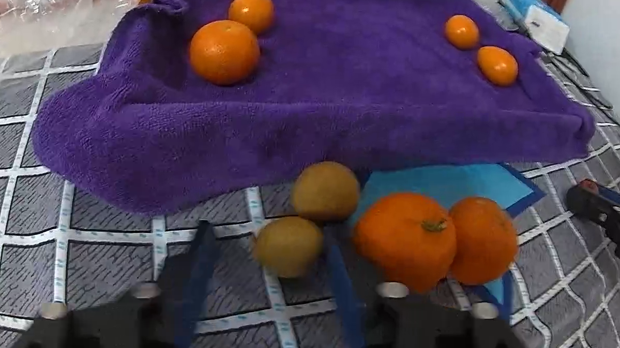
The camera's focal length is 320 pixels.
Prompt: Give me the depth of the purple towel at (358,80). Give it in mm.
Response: 193 millimeters

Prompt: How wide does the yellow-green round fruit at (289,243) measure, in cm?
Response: 2.2 centimeters

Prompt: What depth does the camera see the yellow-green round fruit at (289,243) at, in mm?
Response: 107 millimeters

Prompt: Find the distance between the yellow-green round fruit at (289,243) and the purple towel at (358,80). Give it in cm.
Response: 12.5 centimeters

